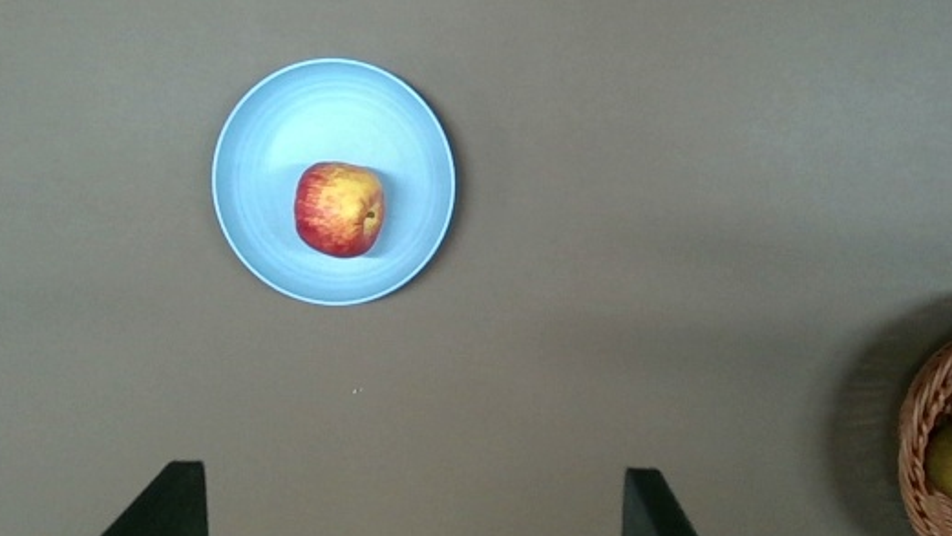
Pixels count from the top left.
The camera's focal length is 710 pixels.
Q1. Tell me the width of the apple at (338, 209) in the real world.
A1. 6.7 cm

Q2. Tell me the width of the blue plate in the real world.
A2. 19.8 cm

